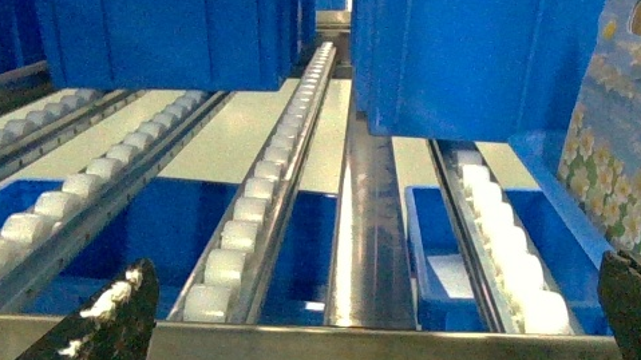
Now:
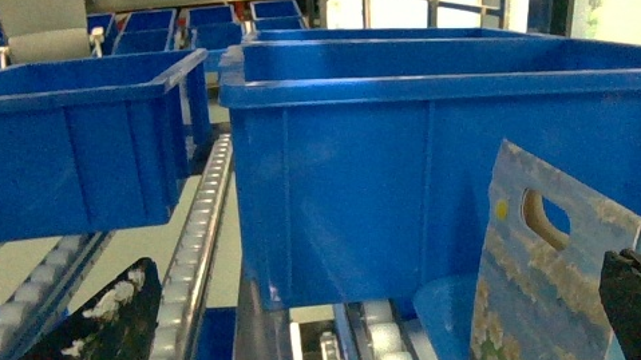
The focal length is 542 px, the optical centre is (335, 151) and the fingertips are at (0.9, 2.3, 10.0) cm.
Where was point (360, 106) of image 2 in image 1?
out of view
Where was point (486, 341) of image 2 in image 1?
[575, 159]
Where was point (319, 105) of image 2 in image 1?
out of view
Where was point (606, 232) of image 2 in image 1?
out of view
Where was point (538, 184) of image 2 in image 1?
out of view
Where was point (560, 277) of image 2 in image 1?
out of view
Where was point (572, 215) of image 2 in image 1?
out of view
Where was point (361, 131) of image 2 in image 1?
out of view
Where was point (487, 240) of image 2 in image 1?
[590, 67]
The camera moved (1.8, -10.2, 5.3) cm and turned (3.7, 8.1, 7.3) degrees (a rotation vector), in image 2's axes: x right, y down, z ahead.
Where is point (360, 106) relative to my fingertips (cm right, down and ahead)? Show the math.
Same point in image 1: out of view, so can't triangulate
Estimated depth ≈ 35.9 cm
Right of the camera = (x − centre x) × depth ÷ focal length = (360 − 335) × 35.9 ÷ 542 = 1.7 cm
Down from the camera = (y − centre y) × depth ÷ focal length = (106 − 151) × 35.9 ÷ 542 = -3.0 cm
Offset = (right, down, depth) − fingertips = (1.7, -3.0, 35.9) − (0.9, 2.3, 10.0) = (0.8, -5.3, 25.9) cm
Between the fingers? no
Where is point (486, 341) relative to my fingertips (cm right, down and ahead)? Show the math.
Same point in image 1: (575, 159)
Lens distortion: small
With the camera's turn undone = (575, 159) rotated by (-3.7, -8.1, -7.3) degrees = (490, 168)
Shift in y = 168 − 341 = -173 px
Pixels from centre = 168 − 151 = 17 px
Depth = (focal length × move down − pixels from centre × move ahead) ÷ shift = (542 × (-10.2) − 17 × 5.3) ÷ (-173) = (-5528.4 − 90.1) ÷ (-173) = -5618.5 ÷ (-173) = 32.5 cm
Right of the camera = (x − centre x) × depth ÷ focal length = (486 − 335) × 32.5 ÷ 542 = 9.1 cm
Down from the camera = (y − centre y) × depth ÷ focal length = (341 − 151) × 32.5 ÷ 542 = 11.4 cm
Offset = (right, down, depth) − fingertips = (9.1, 11.4, 32.5) − (0.9, 2.3, 10.0) = (8.2, 9.1, 22.5) cm
Between the fingers? no
